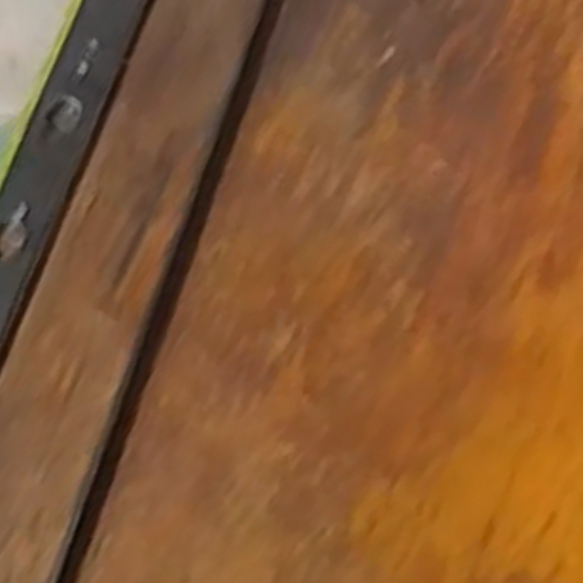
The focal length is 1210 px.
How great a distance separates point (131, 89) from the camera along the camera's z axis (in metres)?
0.862

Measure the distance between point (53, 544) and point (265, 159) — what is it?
0.302 m

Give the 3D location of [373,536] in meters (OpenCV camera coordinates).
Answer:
(0.050, 0.151, 0.754)

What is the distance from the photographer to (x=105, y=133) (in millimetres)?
848

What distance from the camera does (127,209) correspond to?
83.1 cm

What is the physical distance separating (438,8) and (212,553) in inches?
17.31

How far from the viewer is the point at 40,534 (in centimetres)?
74.2

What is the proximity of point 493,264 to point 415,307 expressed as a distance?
0.063 meters

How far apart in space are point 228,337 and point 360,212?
0.131m

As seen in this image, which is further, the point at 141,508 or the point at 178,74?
the point at 178,74

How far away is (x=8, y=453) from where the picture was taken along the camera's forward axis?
76.5 cm

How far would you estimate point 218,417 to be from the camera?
0.778 metres

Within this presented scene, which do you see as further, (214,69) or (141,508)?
(214,69)

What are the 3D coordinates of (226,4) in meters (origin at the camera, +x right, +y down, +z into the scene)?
(-0.049, -0.215, 0.903)

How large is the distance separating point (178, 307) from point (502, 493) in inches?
9.43

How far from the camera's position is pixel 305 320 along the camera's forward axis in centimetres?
80.8

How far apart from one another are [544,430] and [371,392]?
0.365 ft

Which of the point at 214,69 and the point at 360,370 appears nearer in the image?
the point at 360,370

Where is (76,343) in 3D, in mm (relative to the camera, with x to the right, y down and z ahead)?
(-142, 34, 794)

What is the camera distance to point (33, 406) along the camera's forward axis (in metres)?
0.775

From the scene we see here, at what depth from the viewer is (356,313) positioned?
2.668 feet
